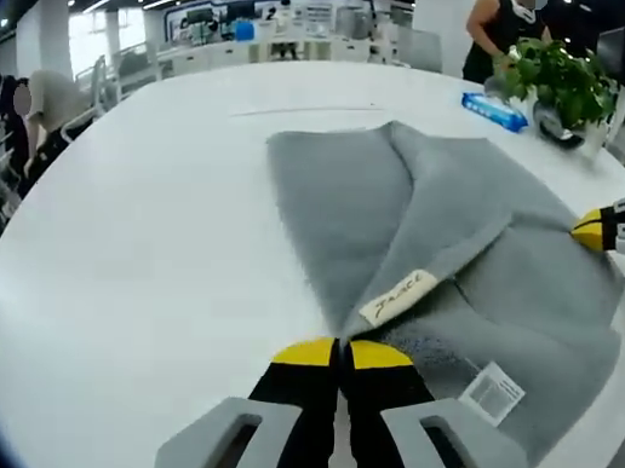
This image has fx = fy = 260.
3D dist the white tag at (498, 392) to the blue packet at (493, 109) - 23 inches.
camera range to point (319, 290) - 6 inches.
estimated depth of the beige label at (396, 299) - 5 inches.
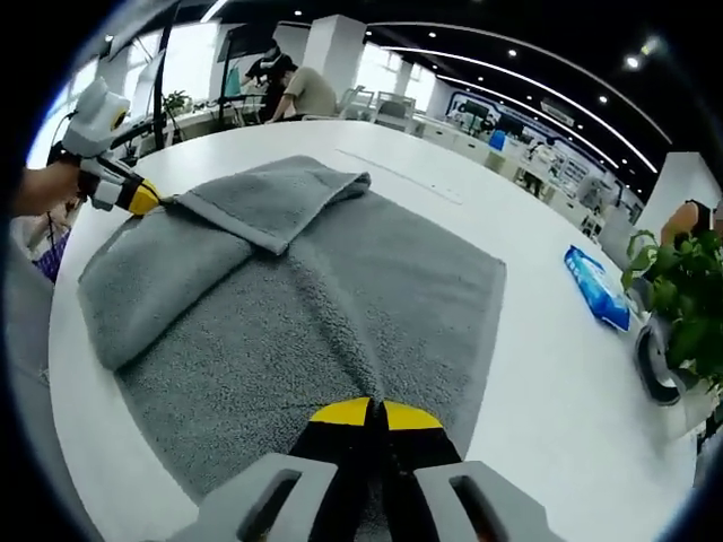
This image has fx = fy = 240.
3D dist point (220, 117) to the towel at (339, 294) - 75 inches.
camera range to the towel at (339, 294) - 6 inches.
estimated depth of point (416, 328) - 6 inches.
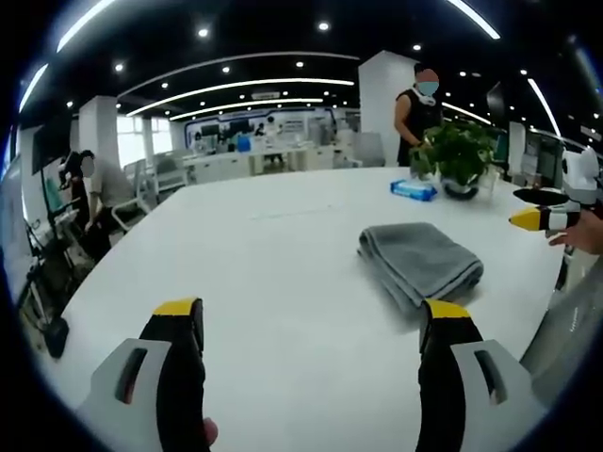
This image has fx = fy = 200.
3D dist the blue packet at (413, 190) to the grey towel at (419, 261) - 18 inches.
camera range to the white counter at (284, 283) - 12 inches.
estimated depth of point (296, 58) - 118 inches.
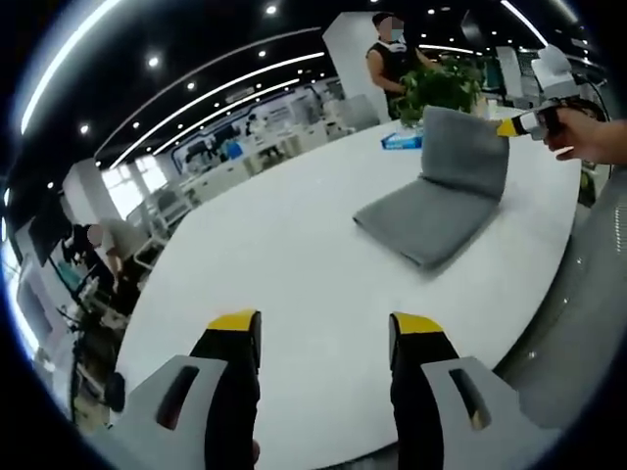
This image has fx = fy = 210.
3D dist the grey towel at (436, 201) to the white table at (284, 255) - 11 inches.
camera range to the white table at (284, 255) - 15 inches.
estimated depth of the grey towel at (436, 201) - 13 inches.
